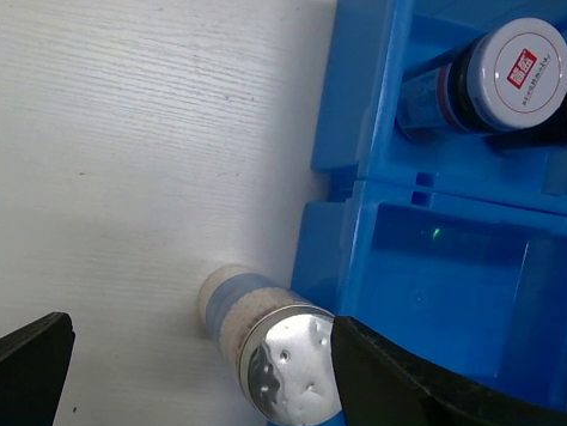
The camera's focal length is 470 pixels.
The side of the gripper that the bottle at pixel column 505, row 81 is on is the right.
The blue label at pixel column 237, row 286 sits 14.6 centimeters from the gripper's fingertips.
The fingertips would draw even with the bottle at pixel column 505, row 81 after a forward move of 17.4 centimeters.
